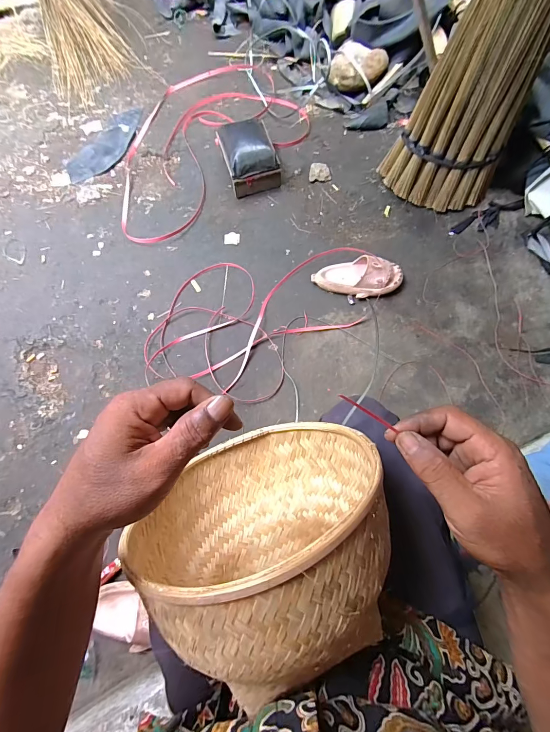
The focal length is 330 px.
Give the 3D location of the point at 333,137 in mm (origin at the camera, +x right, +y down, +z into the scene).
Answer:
(217, -853, 1241)

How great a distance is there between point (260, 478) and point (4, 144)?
1713 mm

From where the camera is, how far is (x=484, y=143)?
0.903 metres

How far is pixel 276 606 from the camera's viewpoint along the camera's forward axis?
22.6cm

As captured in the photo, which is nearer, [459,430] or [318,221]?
[459,430]

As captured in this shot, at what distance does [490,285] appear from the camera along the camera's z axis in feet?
3.337

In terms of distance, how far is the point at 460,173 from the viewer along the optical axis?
0.980 m

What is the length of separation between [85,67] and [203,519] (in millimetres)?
1930

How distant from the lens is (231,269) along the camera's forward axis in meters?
1.099

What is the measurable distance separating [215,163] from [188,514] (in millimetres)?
1247

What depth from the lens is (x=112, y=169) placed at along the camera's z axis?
1.298 m

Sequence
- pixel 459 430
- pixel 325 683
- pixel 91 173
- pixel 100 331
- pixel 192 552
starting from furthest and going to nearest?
1. pixel 91 173
2. pixel 100 331
3. pixel 192 552
4. pixel 325 683
5. pixel 459 430

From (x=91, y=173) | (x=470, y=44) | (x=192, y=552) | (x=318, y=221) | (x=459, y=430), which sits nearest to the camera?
(x=459, y=430)

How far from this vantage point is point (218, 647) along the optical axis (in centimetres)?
23.9

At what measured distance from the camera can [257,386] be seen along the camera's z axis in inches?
38.17

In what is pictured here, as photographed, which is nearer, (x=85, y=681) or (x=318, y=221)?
(x=85, y=681)

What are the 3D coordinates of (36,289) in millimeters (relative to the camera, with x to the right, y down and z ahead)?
(-793, -255, 1106)

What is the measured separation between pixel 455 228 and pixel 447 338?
1.231ft

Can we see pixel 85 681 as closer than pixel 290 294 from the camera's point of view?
Yes

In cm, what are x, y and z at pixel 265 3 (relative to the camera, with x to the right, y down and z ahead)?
(-4.0, -144.9, 133.0)

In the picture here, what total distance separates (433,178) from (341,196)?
30.1 centimetres

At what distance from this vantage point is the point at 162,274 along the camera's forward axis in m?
1.108

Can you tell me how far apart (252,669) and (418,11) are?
154.9cm
